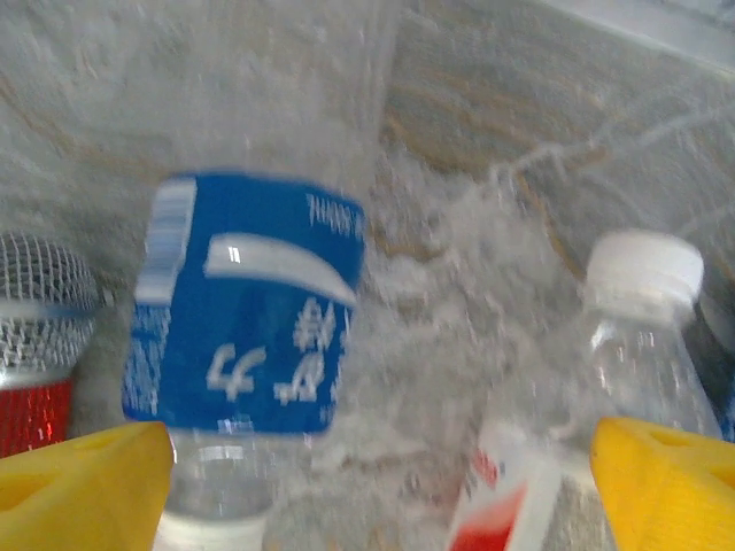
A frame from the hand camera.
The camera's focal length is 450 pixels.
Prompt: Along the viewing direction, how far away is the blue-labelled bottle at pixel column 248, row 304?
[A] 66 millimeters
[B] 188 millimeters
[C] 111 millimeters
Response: [C] 111 millimeters

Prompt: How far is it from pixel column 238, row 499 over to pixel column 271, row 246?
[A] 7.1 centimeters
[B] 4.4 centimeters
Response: [A] 7.1 centimeters

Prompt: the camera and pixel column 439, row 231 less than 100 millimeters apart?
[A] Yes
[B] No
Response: [B] No

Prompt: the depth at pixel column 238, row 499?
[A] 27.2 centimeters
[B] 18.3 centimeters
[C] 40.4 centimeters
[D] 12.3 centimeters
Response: [D] 12.3 centimeters

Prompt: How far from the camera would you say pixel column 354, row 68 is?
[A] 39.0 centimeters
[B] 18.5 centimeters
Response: [B] 18.5 centimeters

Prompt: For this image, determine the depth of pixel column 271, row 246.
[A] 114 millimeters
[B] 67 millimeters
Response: [A] 114 millimeters

